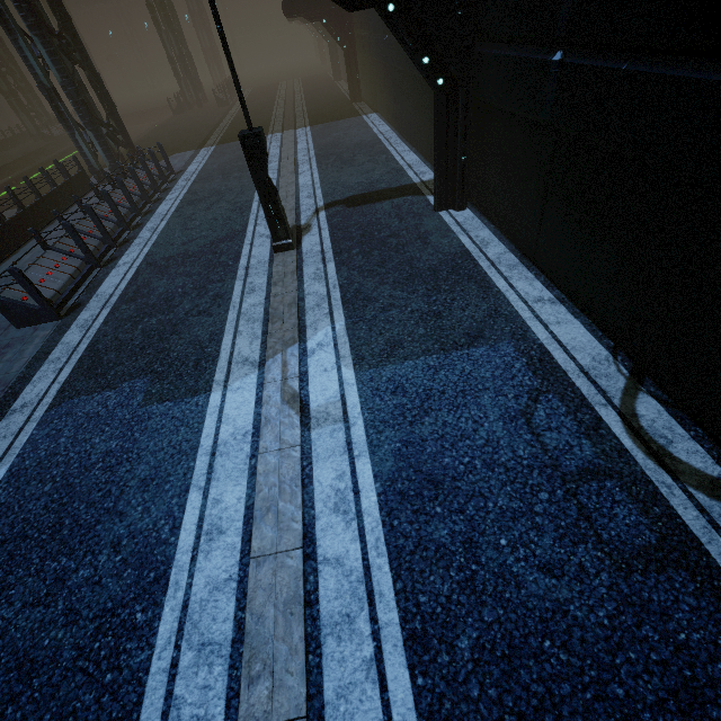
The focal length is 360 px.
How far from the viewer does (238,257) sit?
350 inches

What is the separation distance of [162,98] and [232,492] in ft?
184

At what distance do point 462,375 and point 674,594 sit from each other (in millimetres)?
2949

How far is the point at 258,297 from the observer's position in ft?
24.3

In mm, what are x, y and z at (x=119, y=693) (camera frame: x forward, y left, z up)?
(3084, 2058, -2848)

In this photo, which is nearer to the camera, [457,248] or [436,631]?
[436,631]

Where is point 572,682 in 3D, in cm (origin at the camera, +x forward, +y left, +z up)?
(273, -161, -244)

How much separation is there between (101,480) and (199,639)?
2.57 m

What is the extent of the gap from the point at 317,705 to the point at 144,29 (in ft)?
264

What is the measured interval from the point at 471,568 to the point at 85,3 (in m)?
78.8

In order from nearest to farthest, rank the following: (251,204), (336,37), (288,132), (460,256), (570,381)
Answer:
(570,381)
(460,256)
(251,204)
(288,132)
(336,37)

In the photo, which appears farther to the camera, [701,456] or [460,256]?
[460,256]

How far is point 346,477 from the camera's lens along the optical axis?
422 cm

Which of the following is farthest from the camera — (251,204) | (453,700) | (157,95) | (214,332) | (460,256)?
(157,95)

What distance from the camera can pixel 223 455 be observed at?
185 inches

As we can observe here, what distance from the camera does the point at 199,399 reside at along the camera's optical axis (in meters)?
5.51

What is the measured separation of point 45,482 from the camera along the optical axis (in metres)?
4.80

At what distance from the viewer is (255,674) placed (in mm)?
3027

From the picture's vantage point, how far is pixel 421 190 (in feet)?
33.6

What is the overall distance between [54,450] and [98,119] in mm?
17074

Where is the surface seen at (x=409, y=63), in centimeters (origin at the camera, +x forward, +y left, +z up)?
(1112, -151, 916)

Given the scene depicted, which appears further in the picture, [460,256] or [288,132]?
[288,132]

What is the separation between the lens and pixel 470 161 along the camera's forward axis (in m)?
8.65
